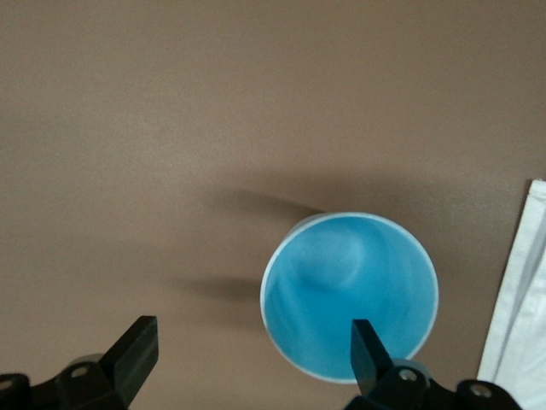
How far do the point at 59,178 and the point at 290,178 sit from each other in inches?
6.19

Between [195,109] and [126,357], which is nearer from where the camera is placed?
[126,357]

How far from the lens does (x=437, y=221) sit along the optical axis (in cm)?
22.3

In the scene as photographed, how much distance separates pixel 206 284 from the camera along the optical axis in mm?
229

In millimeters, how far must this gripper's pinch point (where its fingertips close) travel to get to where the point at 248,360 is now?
83

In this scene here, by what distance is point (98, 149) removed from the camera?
221 millimetres

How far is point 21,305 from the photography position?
0.23m

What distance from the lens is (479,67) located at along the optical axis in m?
0.21

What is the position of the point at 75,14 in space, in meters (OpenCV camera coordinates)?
(-0.130, -0.127, 0.214)

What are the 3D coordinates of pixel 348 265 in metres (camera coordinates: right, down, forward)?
(0.050, 0.039, 0.225)

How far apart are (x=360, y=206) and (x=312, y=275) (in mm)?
57

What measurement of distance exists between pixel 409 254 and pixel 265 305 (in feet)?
0.25

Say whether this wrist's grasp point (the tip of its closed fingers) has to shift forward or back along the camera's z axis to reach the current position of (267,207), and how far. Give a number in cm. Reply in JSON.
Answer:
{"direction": "forward", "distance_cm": 6.0}

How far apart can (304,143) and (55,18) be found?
18.2 centimetres

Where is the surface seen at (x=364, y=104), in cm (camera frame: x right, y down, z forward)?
(5.9, -6.8, 21.7)

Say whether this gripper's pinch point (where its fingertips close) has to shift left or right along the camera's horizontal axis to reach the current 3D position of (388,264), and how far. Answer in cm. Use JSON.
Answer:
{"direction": "right", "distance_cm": 7.8}

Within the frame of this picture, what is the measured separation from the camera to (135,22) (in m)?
0.21

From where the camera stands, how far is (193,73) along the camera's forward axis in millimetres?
216

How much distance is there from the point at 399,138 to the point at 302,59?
8.2 centimetres

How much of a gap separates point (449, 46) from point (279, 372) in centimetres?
24.9

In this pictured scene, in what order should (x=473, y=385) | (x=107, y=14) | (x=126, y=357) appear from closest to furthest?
(x=473, y=385), (x=126, y=357), (x=107, y=14)

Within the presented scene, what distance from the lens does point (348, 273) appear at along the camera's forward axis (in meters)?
0.23

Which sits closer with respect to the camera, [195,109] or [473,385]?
[473,385]

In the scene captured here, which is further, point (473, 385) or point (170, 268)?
point (170, 268)

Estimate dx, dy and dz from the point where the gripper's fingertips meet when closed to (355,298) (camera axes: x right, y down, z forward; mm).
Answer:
(62, -4, 50)

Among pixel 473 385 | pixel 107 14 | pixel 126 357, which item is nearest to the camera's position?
pixel 473 385

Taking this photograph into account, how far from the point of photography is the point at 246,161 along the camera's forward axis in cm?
22.1
